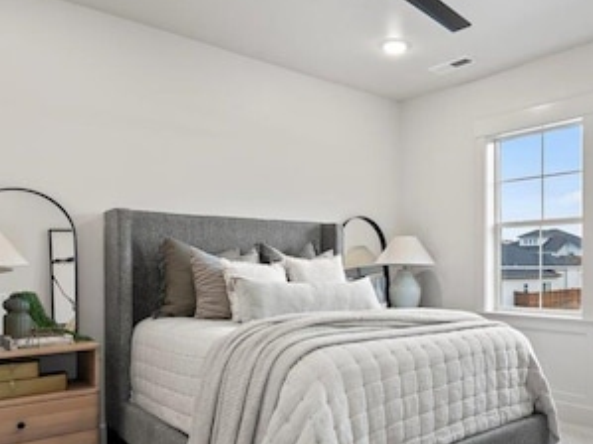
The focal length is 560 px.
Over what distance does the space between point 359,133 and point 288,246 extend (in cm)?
137

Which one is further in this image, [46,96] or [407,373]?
[46,96]

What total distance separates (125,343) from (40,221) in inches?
33.7

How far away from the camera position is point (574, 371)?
3595 mm

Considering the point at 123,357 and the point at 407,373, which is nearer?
the point at 407,373

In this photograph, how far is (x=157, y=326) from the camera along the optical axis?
322 centimetres

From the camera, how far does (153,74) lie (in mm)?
3970

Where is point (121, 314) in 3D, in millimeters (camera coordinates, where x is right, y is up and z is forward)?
(-976, -549, 3438)

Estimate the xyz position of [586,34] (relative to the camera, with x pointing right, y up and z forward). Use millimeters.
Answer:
(1945, 1257, 3558)

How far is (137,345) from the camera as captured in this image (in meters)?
3.32

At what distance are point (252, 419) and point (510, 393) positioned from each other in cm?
129

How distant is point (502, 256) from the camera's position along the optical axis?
436cm

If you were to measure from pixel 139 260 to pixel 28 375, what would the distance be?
88 cm

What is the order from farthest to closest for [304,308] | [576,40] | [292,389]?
[576,40] > [304,308] > [292,389]

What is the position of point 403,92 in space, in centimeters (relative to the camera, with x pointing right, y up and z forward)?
(99, 116, 502)

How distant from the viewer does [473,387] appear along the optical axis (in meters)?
2.38

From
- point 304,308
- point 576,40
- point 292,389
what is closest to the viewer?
point 292,389

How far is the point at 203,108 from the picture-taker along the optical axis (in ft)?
13.7

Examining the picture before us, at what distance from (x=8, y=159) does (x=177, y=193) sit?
3.13 feet

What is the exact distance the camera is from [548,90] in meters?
3.94

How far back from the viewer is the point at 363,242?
4.92 m

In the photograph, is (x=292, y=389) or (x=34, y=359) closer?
(x=292, y=389)

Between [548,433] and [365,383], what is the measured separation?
4.25ft
